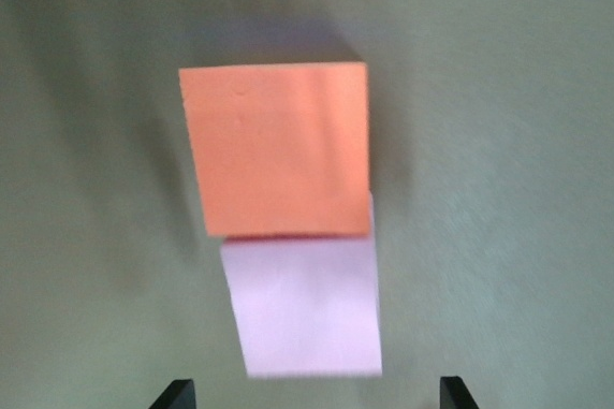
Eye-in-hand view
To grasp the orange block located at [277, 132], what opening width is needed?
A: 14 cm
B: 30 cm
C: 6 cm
C: 6 cm
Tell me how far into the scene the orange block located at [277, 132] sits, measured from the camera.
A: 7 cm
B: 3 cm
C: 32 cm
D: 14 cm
D: 14 cm
